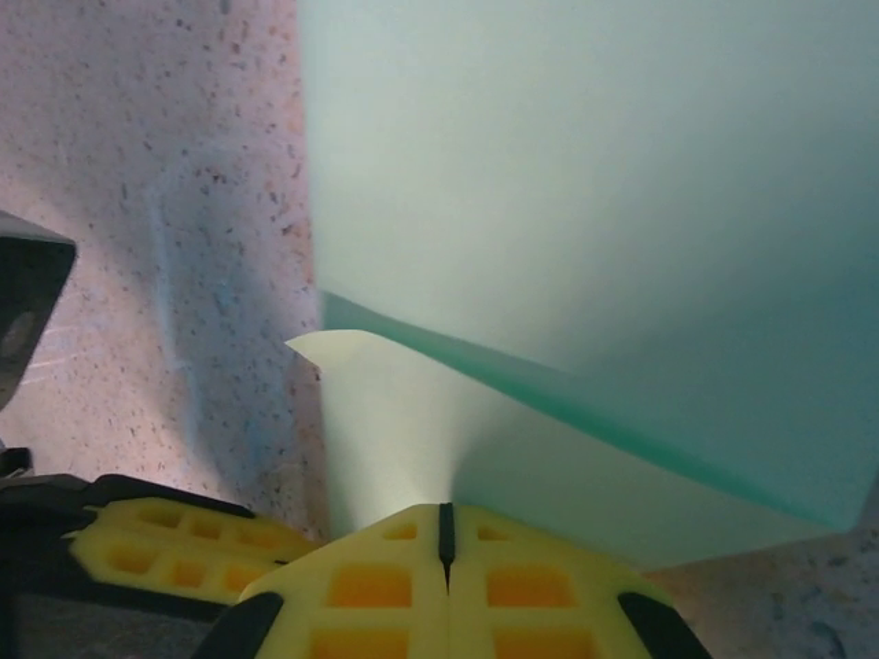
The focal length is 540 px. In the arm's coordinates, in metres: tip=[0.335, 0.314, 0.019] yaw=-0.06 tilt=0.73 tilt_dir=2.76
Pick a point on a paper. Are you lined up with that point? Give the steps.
Paper: at (576, 206)
Spot straight below the gripper: (480, 512)
Offset right in the image: about 0.017 m
Offset up in the image: about 0.055 m
Image right, in the arm's axes = (cos(yaw), sin(yaw)) = (cos(-0.06), sin(-0.06)) = (0.998, -0.060)
Image up, in the arm's axes = (-sin(yaw), cos(yaw)) = (0.060, 0.998)
Move = offset right * image right + offset up * image up = 0.017 * (0.998, -0.060) + 0.055 * (0.060, 0.998) = (0.020, 0.054) m
New position = tip + move = (0.335, 0.314) + (0.020, 0.054) = (0.355, 0.368) m
Length of the move = sqrt(0.020^2 + 0.054^2) = 0.058 m
Lined up (within 0.02 m)? 0.058 >= 0.02, so no
